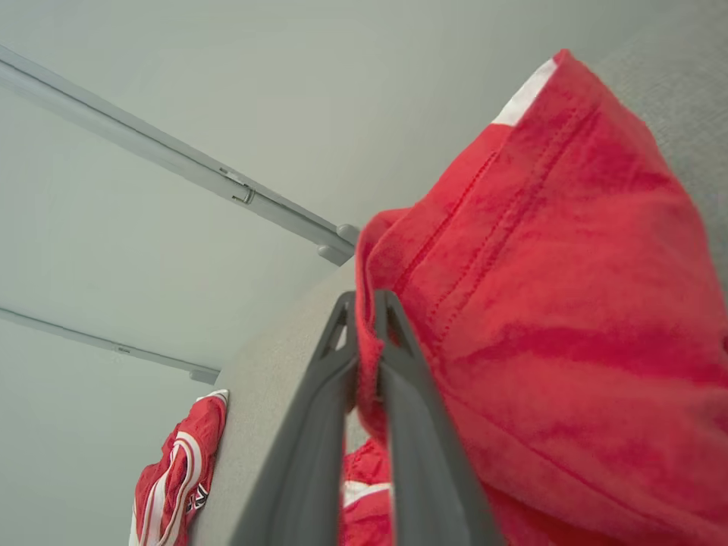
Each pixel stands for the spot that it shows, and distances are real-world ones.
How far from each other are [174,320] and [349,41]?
936 mm

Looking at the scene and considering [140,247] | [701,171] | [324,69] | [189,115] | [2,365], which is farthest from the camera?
[2,365]

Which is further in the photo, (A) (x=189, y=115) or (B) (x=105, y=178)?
(B) (x=105, y=178)

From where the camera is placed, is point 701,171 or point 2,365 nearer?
point 701,171

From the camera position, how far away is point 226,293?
0.971m

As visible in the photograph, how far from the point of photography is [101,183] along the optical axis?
2.248 feet

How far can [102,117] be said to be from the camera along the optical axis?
1.888ft

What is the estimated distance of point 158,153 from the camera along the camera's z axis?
629mm

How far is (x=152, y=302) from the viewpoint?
1.027 metres

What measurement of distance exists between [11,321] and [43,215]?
56.7 cm

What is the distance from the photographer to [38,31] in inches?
18.63

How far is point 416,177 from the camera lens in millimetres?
664

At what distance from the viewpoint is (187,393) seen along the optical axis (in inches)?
51.98

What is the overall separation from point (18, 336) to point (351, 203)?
3.745 ft

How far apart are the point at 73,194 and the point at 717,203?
36.15 inches

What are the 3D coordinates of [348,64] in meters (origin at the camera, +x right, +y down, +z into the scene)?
(-0.021, -0.286, 0.512)

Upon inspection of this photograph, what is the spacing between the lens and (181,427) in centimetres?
50.4

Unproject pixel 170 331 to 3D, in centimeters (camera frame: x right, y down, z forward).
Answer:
(-61.0, 18.7, 116.2)

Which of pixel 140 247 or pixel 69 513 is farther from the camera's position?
pixel 69 513

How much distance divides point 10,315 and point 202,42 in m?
1.113

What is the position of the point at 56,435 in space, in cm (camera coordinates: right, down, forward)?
(-98.0, 52.0, 113.6)

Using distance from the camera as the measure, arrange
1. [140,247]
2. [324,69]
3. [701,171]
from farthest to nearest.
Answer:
[140,247], [324,69], [701,171]

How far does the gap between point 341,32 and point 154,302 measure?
0.874 m
